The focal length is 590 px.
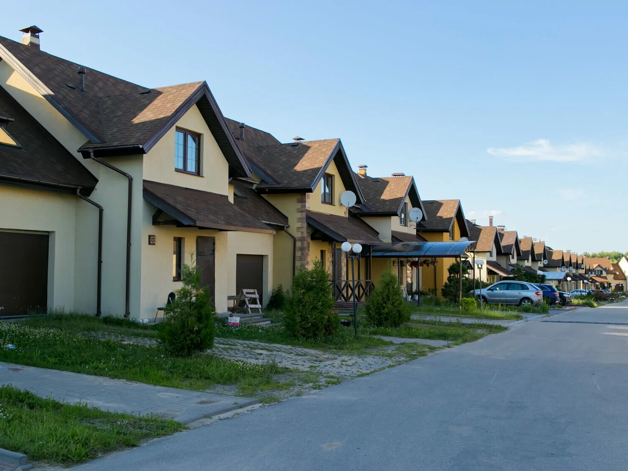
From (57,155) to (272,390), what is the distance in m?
10.8

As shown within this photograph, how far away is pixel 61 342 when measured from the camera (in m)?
11.5

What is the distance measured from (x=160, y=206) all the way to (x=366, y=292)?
42.4ft

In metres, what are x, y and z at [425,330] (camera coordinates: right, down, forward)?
(3.45, 2.92, 18.26)

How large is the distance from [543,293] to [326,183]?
61.6 feet

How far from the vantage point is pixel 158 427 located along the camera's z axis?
6713 mm

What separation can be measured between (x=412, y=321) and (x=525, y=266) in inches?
1941

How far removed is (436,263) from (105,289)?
2048 cm

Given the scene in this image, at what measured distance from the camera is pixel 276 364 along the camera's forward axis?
36.0ft

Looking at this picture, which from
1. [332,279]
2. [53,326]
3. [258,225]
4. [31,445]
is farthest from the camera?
[332,279]

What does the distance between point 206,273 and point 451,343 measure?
24.5ft

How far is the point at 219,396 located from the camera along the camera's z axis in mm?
8432

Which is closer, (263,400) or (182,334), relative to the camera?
(263,400)

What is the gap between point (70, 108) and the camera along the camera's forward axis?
16.5 m

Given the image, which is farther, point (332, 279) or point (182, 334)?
point (332, 279)

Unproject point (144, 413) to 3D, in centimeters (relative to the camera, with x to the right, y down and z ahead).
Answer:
(-209, 220, 729)

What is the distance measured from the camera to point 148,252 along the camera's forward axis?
15.9 m

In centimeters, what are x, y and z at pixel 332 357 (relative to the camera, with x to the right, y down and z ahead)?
(40, 258, 1253)

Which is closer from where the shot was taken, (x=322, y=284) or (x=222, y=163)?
(x=322, y=284)

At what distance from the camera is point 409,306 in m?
18.7

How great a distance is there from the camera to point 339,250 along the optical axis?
25.9 metres

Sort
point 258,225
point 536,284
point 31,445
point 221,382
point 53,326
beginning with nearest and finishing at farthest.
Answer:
point 31,445 < point 221,382 < point 53,326 < point 258,225 < point 536,284

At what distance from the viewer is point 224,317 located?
1797 cm
